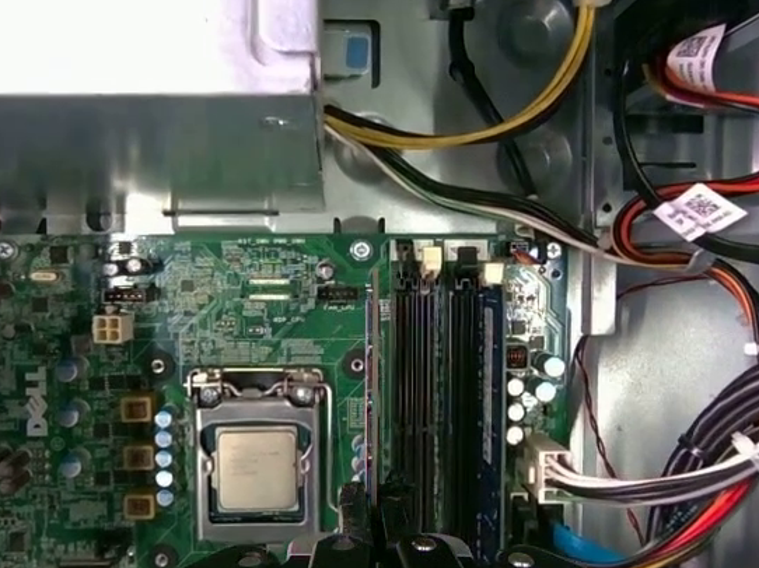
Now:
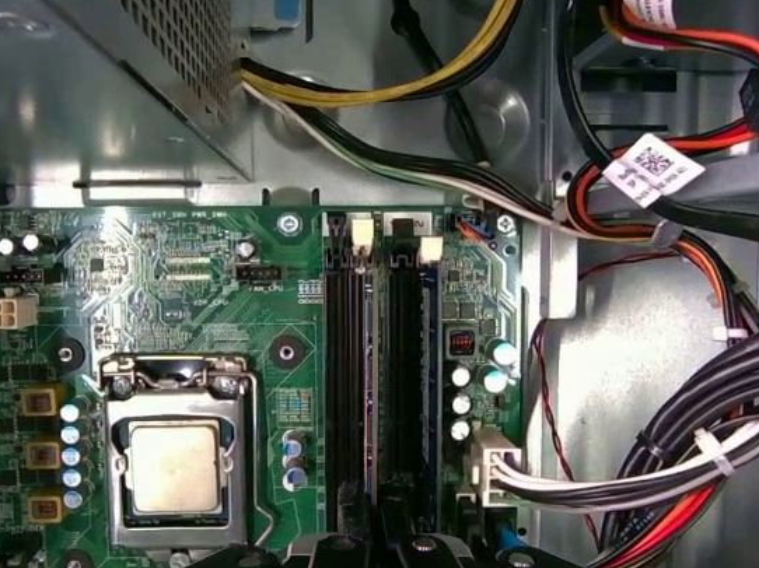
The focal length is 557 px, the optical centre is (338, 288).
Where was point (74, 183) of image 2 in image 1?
[165, 212]
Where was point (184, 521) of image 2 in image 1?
[263, 517]
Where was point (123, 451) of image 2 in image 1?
[210, 454]
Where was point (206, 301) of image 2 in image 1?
[285, 318]
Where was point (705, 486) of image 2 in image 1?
[742, 482]
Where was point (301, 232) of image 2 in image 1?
[372, 257]
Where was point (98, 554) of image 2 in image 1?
[183, 548]
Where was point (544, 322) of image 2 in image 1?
[585, 338]
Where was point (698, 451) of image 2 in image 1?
[735, 451]
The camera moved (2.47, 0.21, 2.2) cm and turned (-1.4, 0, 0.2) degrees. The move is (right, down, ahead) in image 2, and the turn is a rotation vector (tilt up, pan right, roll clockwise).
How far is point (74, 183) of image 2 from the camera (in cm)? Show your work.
Same point in image 1: (165, 212)
Lens distortion: small
Corrected for the turn = (165, 212) rotated by (1.4, 0, -0.2) degrees = (164, 199)
Shift in x = 164 - 74 = 90 px
Pixels from centre = 164 - 338 = -174 px
Depth = (focal length × move right - pixels from centre × move ahead) / shift = (557 × 2.47 - (-174) × 2.2) / 90 = (1375.79 - (-382.8)) / 90 = 1758.59 / 90 = 19.5 cm
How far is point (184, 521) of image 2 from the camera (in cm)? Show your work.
Same point in image 1: (263, 517)
Lens distortion: small
Corrected for the turn = (263, 517) rotated by (1.4, 0, -0.2) degrees = (264, 502)
Shift in x = 264 - 184 = 80 px
Pixels from centre = 264 - 338 = -74 px
Depth = (focal length × move right - pixels from centre × move ahead) / shift = (557 × 2.47 - (-74) × 2.2) / 80 = (1375.79 - (-162.8)) / 80 = 1538.59 / 80 = 19.2 cm
